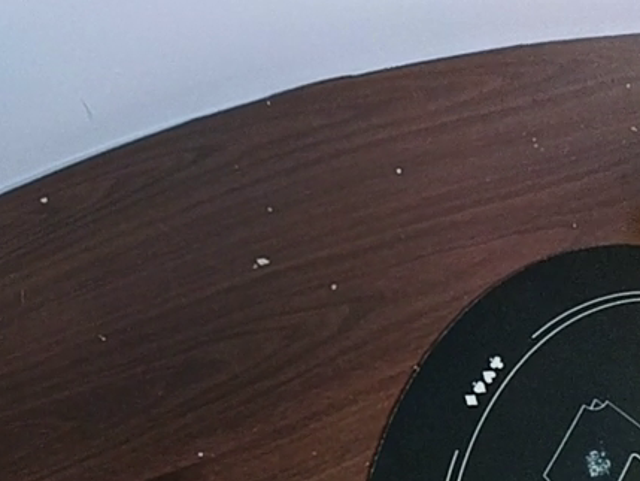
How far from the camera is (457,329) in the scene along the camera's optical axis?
1.072 ft

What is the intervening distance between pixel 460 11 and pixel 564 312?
0.333 metres

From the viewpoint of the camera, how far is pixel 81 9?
344 millimetres

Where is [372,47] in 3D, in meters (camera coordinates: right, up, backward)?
(0.051, 0.196, -0.483)

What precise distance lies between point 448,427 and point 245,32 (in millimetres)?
361

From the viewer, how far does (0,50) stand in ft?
1.097

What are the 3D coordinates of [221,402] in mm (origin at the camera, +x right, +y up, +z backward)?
(-63, -101, -301)

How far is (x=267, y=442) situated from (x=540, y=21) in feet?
1.784

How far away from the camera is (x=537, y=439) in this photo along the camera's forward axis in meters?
0.280

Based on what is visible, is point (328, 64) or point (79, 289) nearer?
point (79, 289)

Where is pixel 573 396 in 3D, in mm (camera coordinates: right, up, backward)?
(171, -102, -296)

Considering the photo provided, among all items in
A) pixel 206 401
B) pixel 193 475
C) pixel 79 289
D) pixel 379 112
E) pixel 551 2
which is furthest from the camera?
pixel 551 2

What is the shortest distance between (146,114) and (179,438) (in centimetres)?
29.8

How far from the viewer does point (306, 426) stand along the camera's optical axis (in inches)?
11.48

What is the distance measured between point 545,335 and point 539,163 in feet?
0.566

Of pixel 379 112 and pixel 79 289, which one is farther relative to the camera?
pixel 379 112

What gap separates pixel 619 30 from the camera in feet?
1.900

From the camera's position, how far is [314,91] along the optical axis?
473mm

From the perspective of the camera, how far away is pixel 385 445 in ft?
0.925

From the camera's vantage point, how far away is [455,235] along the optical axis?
1.225 ft

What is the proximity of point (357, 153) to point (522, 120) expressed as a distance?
173mm

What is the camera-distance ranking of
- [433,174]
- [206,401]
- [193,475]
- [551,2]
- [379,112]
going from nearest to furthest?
1. [193,475]
2. [206,401]
3. [433,174]
4. [379,112]
5. [551,2]

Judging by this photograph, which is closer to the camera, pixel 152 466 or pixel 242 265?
pixel 152 466
